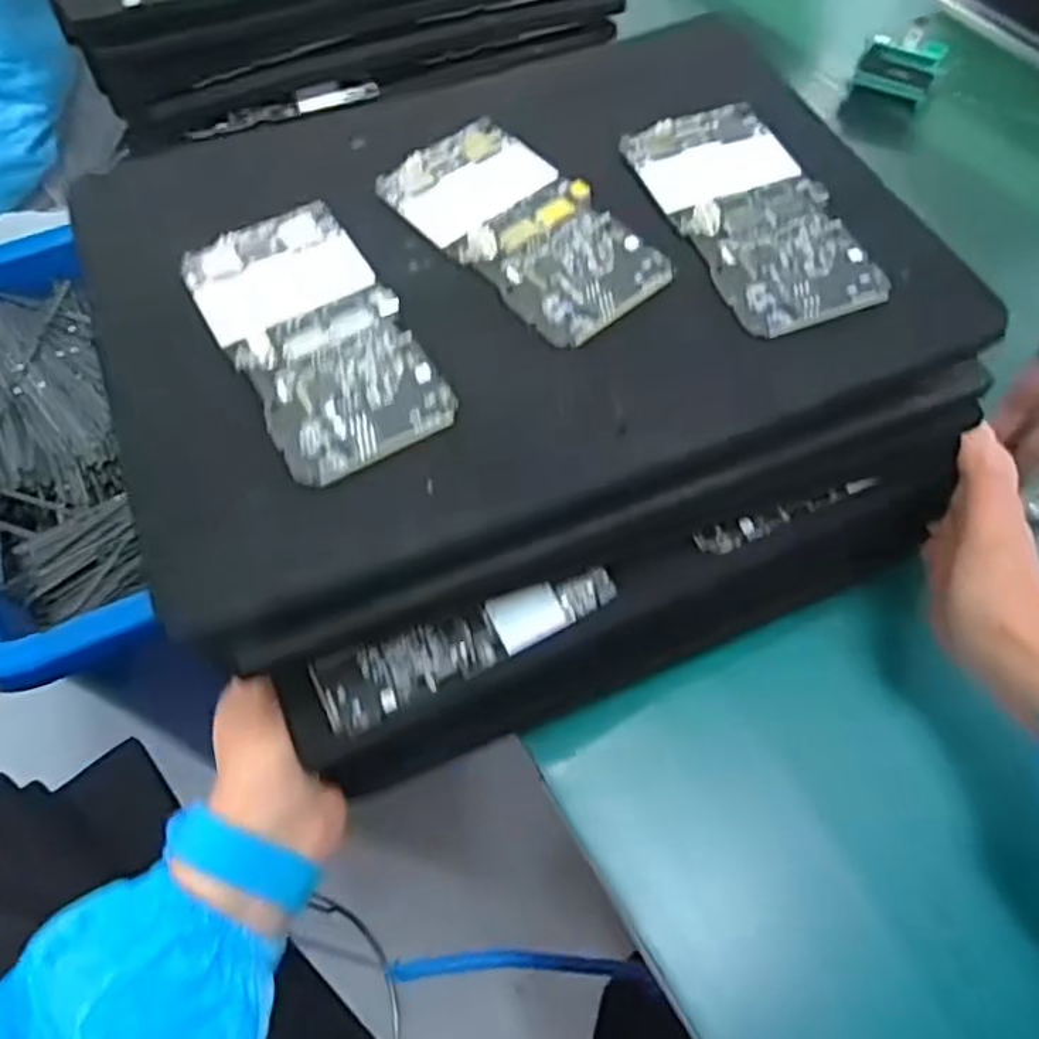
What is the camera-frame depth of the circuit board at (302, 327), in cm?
32.2
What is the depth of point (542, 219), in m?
0.349
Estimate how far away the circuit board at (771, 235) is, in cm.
35.1
